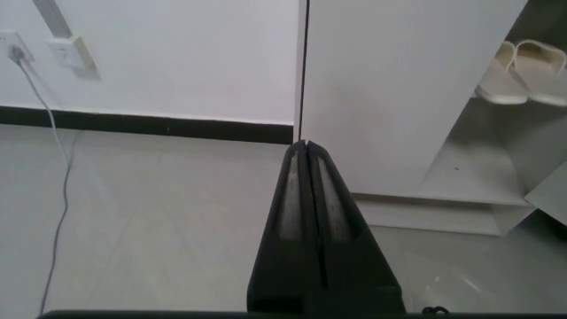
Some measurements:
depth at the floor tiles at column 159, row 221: 64.4 cm.
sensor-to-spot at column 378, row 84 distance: 37.8 cm.
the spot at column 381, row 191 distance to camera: 54.9 cm.
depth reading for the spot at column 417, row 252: 60.7 cm.
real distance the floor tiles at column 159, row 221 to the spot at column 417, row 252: 56.8 cm.
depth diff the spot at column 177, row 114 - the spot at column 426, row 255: 14.6 cm.
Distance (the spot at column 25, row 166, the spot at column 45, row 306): 39.2 cm.
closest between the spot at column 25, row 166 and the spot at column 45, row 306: The spot at column 45, row 306.
